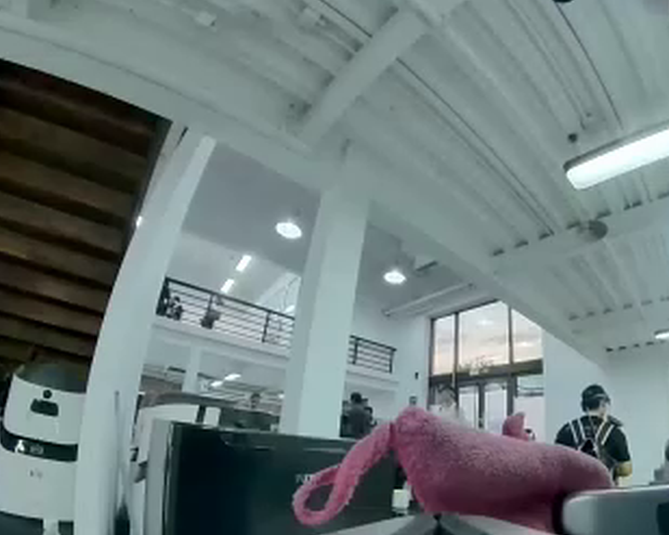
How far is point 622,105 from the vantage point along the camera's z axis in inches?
51.98

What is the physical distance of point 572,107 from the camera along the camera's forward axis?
1475 mm

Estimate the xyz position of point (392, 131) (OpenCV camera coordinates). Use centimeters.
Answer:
(32.3, -84.7, 201.9)

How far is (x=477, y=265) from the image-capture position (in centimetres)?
265.5

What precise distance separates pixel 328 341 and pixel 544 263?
2.018 metres

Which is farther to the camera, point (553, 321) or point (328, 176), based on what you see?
point (553, 321)

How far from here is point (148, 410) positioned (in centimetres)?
159.5

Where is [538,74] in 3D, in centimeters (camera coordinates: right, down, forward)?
(93.6, -105.0, 141.8)

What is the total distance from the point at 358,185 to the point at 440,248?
2.789 feet

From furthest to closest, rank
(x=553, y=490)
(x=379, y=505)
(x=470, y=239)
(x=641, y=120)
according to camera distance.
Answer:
1. (x=470, y=239)
2. (x=641, y=120)
3. (x=379, y=505)
4. (x=553, y=490)

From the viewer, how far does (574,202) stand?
6.578 ft

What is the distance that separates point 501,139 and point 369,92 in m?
0.813

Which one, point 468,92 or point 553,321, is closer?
point 468,92

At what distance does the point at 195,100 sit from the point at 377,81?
93.8 cm

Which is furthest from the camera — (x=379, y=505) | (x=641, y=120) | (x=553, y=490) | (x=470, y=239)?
(x=470, y=239)

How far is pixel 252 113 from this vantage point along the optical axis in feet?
6.069

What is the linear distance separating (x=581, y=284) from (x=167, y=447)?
148.00 inches

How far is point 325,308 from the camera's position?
5.513 feet

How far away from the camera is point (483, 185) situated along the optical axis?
2.184 meters

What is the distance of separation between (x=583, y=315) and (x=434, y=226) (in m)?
2.790

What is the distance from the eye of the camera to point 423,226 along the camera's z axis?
2.377 metres

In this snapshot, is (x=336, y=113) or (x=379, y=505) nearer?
(x=379, y=505)

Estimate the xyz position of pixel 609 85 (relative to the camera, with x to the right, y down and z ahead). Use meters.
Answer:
(1.293, -1.053, 1.279)
